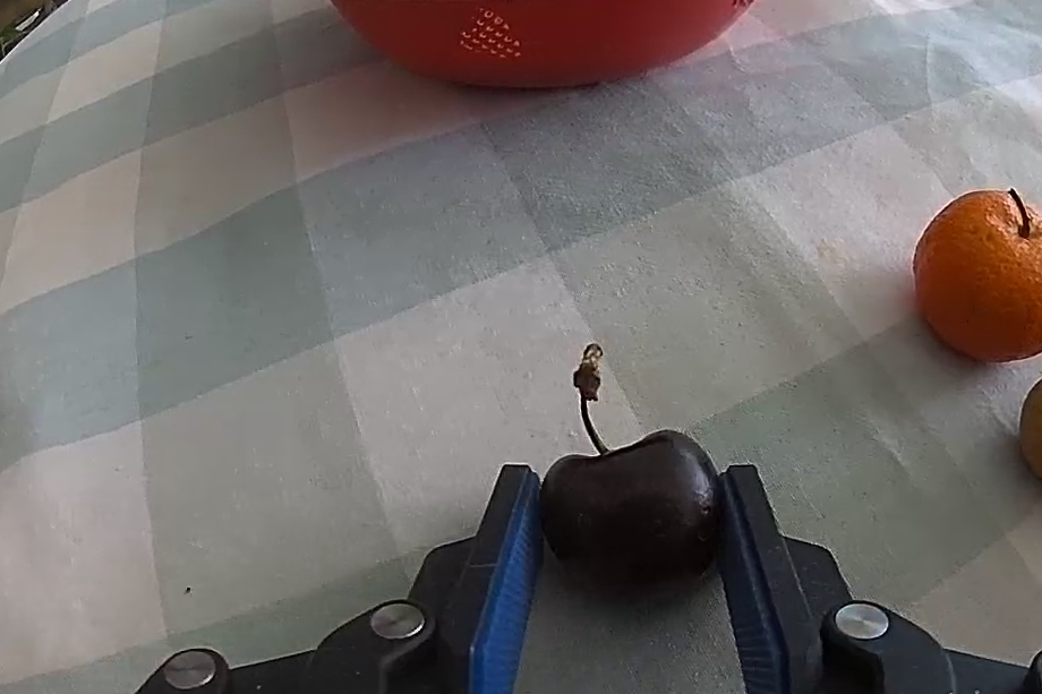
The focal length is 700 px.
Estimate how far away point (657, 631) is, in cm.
11.5
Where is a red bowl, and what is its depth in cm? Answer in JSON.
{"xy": [536, 23], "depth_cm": 15.8}
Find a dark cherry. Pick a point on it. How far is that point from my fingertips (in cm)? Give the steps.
Where the fingertips would meet: pixel (624, 494), depth ≈ 13.1 cm
Dark cherry: pixel (632, 521), depth ≈ 10.5 cm
Forward = object depth − fingertip depth = 10.5 − 13.1 = -2.6 cm
Right of the fingertips ≈ 0.1 cm
Down from the fingertips ≈ -0.2 cm
Straight-line distance = √(forward² + right² + down²) = √((-2.6)² + 0.1² + (-0.2)²) = 2.6 cm
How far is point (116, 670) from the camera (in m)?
0.101
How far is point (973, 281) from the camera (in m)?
0.131
